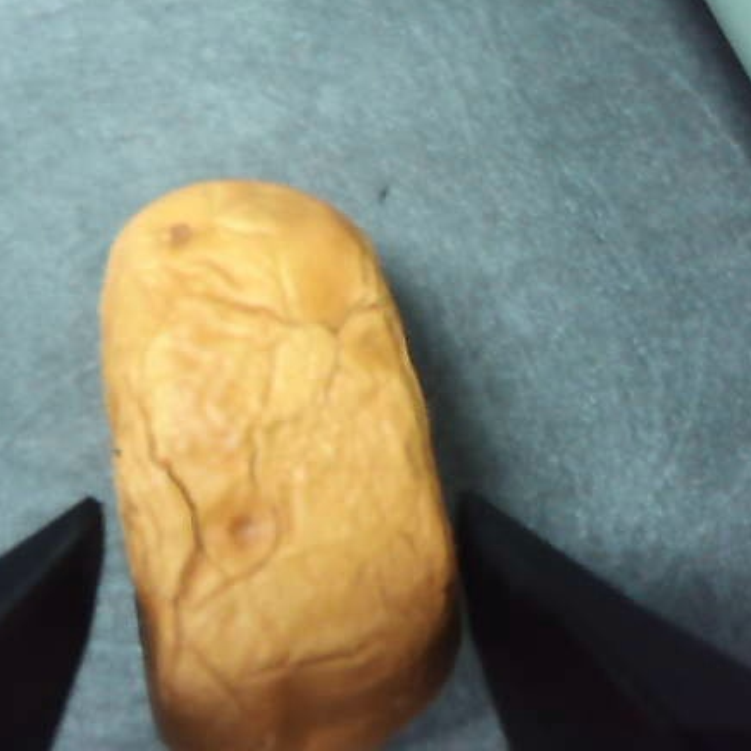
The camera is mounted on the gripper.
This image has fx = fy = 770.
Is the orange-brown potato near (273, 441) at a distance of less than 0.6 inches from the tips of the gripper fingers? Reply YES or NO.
NO.

